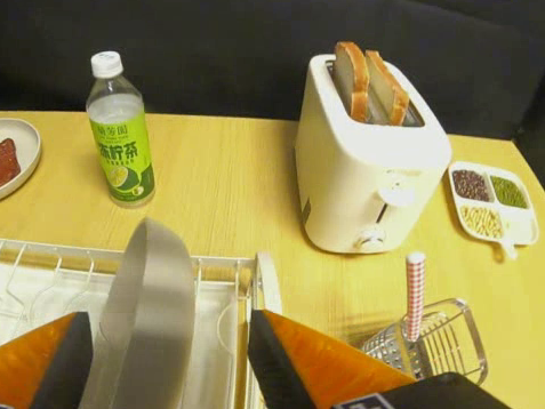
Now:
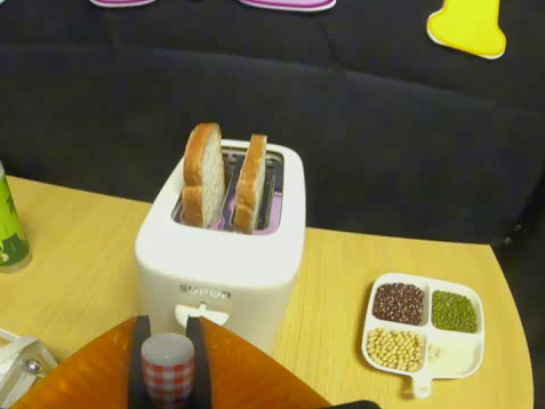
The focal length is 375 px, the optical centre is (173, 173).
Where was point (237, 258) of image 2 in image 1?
[413, 147]
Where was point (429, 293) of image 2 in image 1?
[486, 177]
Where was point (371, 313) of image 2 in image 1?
[456, 194]
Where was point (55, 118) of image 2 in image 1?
[126, 49]
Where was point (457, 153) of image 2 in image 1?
[478, 70]
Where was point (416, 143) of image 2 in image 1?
[448, 61]
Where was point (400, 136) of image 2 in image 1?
[437, 55]
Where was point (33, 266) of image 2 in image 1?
[159, 195]
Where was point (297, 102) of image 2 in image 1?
[359, 26]
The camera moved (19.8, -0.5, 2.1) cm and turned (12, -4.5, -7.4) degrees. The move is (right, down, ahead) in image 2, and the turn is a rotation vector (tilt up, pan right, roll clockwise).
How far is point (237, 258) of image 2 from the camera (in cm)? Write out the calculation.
In image 1: (413, 147)
Lens distortion: too large to triangulate
Depth by eye: about 24.7 cm
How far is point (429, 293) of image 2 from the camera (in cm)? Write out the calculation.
In image 1: (486, 177)
Lens distortion: too large to triangulate
Depth by eye: about 34.1 cm
